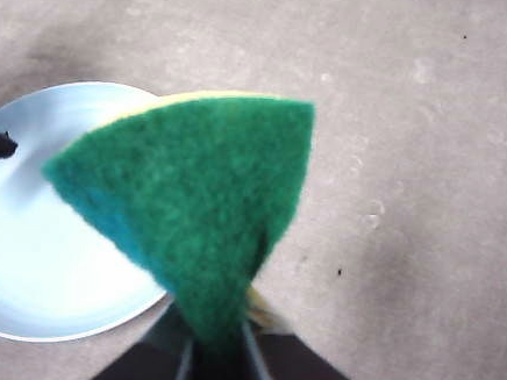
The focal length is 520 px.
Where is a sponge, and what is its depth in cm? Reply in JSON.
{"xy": [188, 181], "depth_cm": 9.7}
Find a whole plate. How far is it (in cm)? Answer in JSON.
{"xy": [15, 263], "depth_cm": 35.4}
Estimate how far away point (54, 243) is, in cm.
36.0
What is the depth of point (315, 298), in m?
0.336
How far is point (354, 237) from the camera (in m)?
0.355
